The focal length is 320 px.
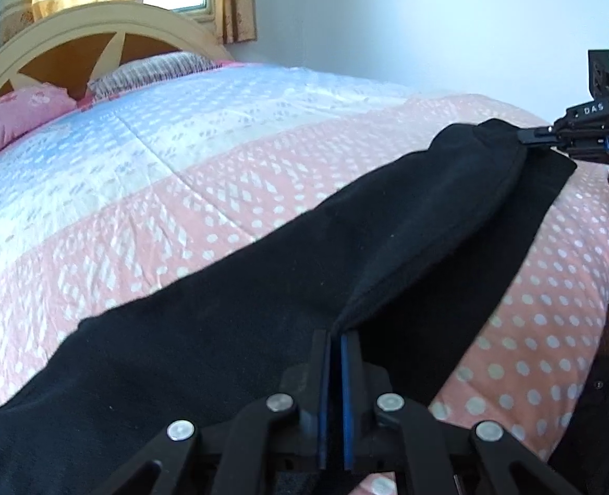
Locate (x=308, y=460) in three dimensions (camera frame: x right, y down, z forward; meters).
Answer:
(0.000, 0.047, 0.059)

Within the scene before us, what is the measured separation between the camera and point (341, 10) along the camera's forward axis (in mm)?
1618

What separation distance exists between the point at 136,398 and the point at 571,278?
323 mm

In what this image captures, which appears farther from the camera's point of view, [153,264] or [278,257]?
[153,264]

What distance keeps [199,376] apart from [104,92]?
146.8cm

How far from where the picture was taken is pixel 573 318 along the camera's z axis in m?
0.17

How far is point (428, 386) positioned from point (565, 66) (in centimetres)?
154.0

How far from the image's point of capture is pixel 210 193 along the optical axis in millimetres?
316

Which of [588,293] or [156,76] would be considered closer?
[588,293]

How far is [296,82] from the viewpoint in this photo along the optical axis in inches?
32.83

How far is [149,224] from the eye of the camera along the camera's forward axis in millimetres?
281

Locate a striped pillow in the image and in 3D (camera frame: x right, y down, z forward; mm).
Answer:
[152,70], at (-719, -815, 1189)

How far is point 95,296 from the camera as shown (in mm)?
210

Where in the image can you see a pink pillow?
(5,122)

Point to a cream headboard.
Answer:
(83,23)

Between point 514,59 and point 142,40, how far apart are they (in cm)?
186.5

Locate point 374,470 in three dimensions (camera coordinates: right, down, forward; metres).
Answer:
(0.014, 0.050, 0.058)

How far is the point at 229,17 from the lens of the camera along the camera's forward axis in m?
1.52

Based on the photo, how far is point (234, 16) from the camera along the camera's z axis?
5.031 ft

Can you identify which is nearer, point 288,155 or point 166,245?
point 166,245
